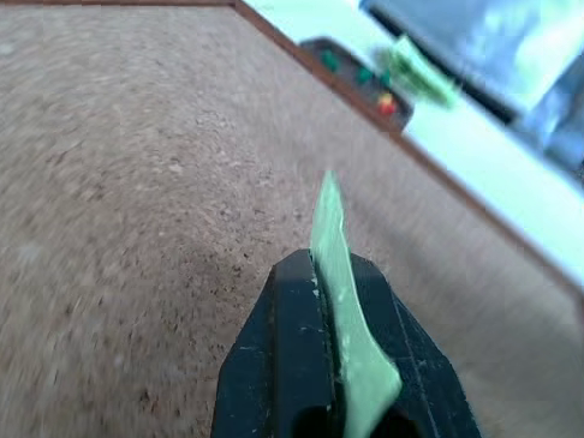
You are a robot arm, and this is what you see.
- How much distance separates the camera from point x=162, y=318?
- I'd estimate 10.5 cm.
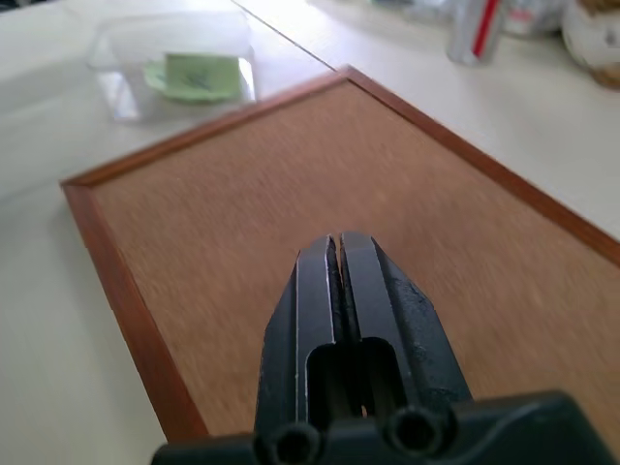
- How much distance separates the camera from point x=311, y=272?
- I'd estimate 7.8 cm.
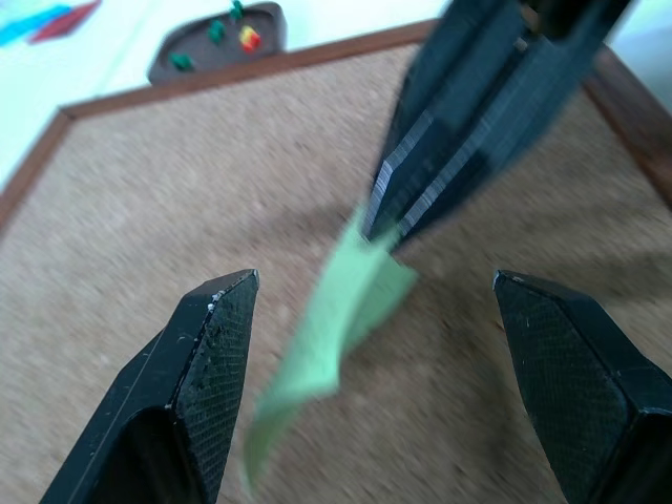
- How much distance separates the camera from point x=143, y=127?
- I'd estimate 22.9 cm.
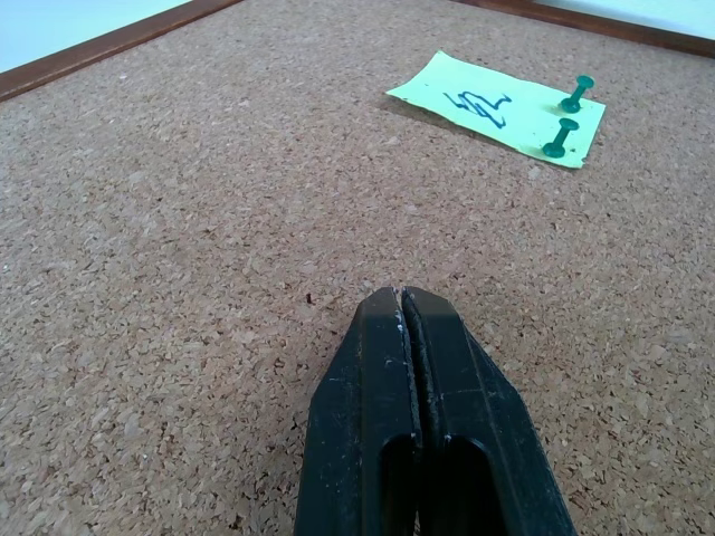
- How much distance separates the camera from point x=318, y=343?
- I'd estimate 10.3 cm.
